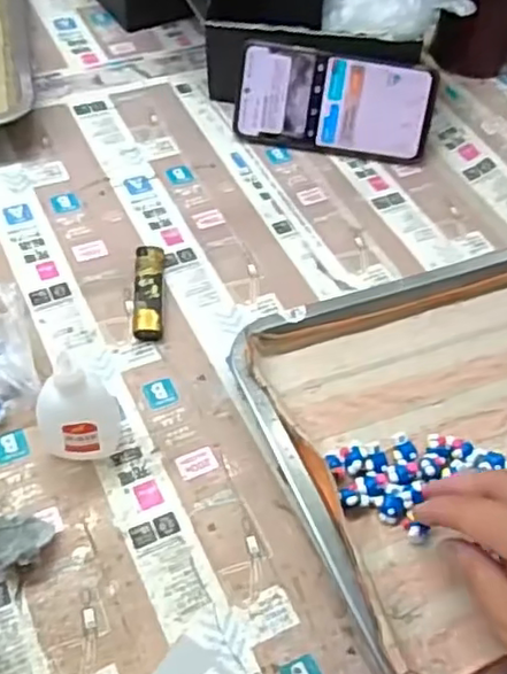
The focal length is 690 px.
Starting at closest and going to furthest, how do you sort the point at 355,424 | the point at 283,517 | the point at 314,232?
the point at 283,517 → the point at 355,424 → the point at 314,232

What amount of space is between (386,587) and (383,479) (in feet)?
0.204

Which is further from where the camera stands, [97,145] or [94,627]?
[97,145]

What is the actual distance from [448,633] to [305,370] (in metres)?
0.181

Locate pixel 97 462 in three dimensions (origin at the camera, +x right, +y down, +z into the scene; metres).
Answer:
(-0.092, 0.074, 0.405)

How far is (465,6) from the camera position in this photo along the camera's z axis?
553 mm

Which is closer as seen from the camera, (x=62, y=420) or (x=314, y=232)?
(x=62, y=420)

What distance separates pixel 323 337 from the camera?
46.9 cm

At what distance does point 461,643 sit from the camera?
1.169 feet

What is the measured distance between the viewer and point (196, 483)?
1.327 ft

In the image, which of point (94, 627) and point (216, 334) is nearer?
point (94, 627)

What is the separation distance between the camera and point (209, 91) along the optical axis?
62.2cm

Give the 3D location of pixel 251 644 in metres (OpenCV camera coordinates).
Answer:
(-0.001, 0.161, 0.352)

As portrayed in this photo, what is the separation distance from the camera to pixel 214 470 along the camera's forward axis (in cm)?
41.1

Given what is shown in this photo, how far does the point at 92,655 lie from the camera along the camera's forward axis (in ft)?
1.117

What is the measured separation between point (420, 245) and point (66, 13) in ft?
1.358

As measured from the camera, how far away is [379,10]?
557 millimetres

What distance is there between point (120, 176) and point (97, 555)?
12.19 inches

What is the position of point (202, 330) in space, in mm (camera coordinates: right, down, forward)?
(-34, -4, 474)

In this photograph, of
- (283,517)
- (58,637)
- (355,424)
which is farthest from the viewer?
(355,424)

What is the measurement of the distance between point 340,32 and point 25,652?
0.498 meters

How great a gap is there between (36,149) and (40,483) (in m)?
0.295

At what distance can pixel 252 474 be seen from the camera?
0.413 meters
